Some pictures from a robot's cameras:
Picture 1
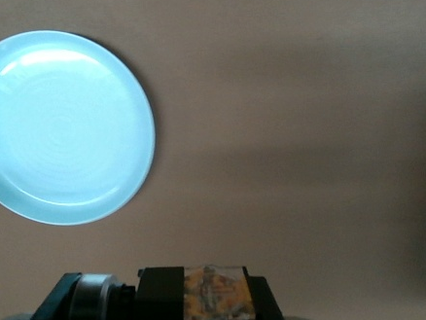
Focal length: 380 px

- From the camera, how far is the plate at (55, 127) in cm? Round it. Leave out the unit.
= 35
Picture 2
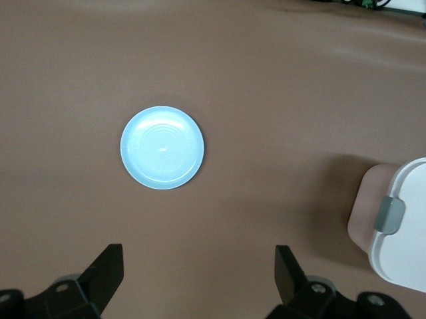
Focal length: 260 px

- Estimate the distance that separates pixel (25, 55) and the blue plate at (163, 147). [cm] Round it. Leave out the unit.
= 37
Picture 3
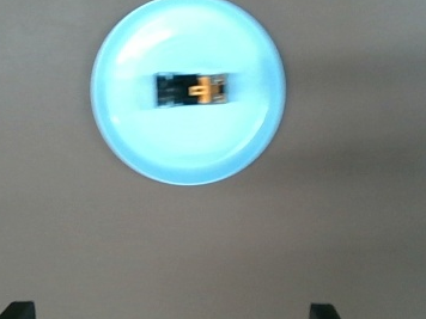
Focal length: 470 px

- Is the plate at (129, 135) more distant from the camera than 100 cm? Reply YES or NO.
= NO.
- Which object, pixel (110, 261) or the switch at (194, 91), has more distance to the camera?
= pixel (110, 261)
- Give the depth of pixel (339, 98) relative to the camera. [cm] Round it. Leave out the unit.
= 47
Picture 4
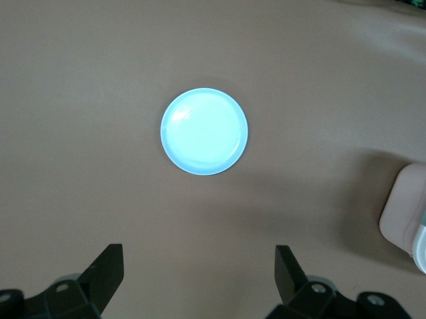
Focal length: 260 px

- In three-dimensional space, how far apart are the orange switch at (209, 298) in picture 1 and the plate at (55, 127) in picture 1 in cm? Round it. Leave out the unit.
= 28
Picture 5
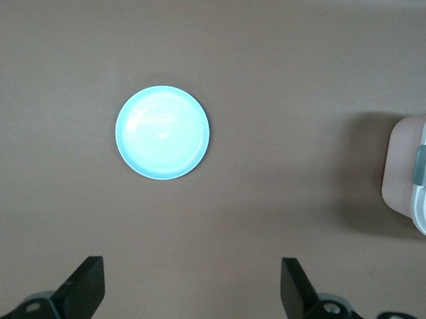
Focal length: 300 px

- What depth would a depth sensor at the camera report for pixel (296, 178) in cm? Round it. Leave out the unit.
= 62
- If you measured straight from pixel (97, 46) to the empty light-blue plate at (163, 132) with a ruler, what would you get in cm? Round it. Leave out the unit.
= 22
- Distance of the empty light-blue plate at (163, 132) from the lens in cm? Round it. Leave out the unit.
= 60
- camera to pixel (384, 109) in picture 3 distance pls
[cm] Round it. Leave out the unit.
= 48
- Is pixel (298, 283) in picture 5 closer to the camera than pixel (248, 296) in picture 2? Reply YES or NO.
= YES.
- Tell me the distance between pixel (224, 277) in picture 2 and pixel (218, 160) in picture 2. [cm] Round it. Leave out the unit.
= 28
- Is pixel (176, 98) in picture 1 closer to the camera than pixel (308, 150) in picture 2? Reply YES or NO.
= YES.
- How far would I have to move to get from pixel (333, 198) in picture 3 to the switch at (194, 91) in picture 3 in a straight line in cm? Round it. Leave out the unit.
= 19
